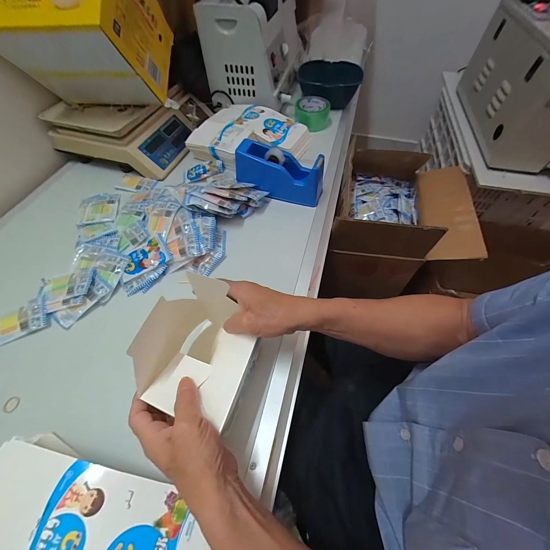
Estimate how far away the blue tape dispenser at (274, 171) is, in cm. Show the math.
Opposite edges: (235, 163), (323, 182)
Physical span: about 20.6 cm
Span in pixels = sqrt((323 - 235)^2 + (182 - 163)^2) = 90 px
Focal length: about 250 px
Depth = focal length * physical span / span in pixels = 250 * 20.6 / 90 = 57.2 cm
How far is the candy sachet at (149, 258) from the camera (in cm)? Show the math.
Opposite edges: (122, 278), (168, 250)
Physical span: about 10.4 cm
Span in pixels = sqrt((168 - 122)^2 + (278 - 250)^2) = 54 px
Depth = focal length * physical span / span in pixels = 250 * 10.4 / 54 = 48.1 cm
